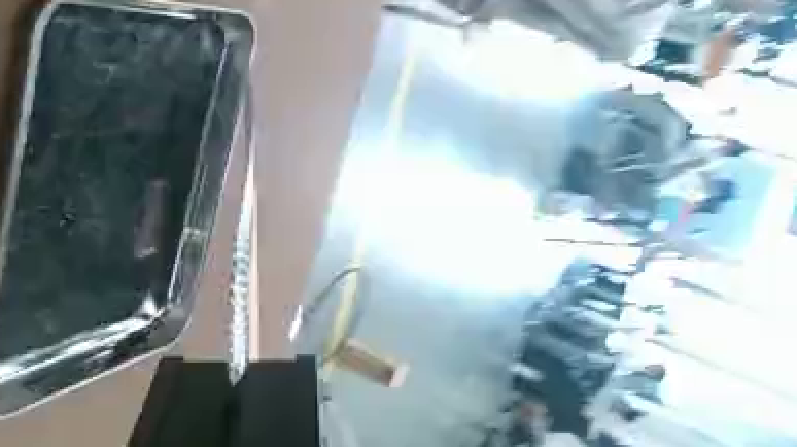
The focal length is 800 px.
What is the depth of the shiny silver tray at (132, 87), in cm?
54.4
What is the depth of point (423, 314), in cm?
415.8
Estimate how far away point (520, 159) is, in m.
4.813
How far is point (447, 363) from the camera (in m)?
4.846
